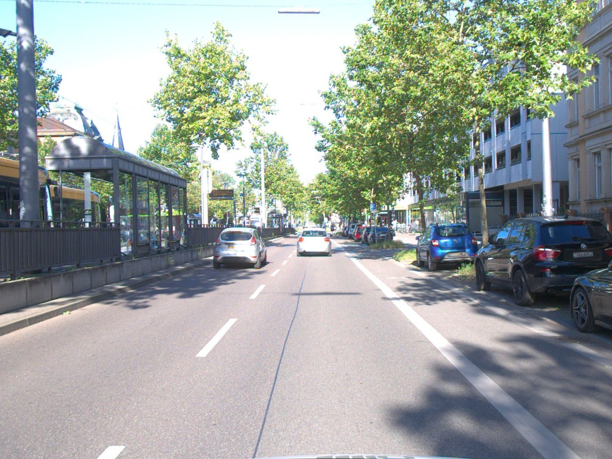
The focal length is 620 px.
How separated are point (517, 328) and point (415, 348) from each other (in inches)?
94.1

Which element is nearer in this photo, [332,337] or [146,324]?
[332,337]

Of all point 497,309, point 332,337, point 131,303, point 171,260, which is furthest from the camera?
point 171,260

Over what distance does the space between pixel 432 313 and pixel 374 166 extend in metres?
15.8

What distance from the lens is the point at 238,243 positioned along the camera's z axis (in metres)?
21.5

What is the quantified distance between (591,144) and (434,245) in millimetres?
12578

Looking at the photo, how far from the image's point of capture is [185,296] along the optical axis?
44.2 ft

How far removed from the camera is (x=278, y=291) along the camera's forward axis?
1444 cm

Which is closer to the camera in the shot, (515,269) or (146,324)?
(146,324)

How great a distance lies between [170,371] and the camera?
21.4 ft

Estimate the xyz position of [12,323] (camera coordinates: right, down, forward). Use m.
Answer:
(-4.21, 1.29, 9.08)

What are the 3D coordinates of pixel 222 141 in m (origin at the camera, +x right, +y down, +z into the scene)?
(-4.65, -4.64, 34.50)

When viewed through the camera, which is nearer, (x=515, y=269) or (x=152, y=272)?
(x=515, y=269)

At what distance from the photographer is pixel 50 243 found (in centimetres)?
1189

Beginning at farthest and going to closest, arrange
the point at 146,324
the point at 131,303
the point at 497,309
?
the point at 131,303, the point at 497,309, the point at 146,324

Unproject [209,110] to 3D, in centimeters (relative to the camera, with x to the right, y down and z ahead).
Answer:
(-508, -597, 3262)

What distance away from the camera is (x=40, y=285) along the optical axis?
1115cm

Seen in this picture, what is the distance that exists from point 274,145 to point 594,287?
209 feet

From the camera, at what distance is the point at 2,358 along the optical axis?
7.25 metres

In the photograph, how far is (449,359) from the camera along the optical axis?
7011 mm

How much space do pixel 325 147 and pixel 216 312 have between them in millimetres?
16691

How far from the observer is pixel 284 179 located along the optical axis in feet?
237

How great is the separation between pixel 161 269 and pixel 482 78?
1103 centimetres
